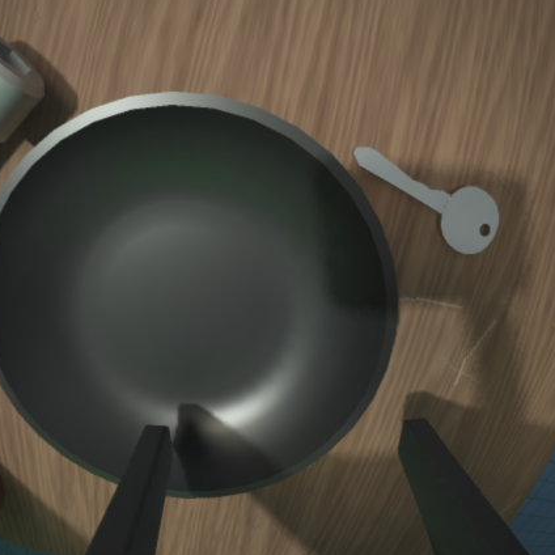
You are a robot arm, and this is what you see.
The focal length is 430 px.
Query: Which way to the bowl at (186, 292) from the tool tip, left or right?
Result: Left.
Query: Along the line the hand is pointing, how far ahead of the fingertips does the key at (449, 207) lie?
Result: 2.1cm.
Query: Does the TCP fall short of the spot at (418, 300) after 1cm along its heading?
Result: Yes.
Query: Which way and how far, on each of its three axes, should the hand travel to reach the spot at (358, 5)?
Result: 2.0cm right, 11.8cm up, 2.6cm forward.
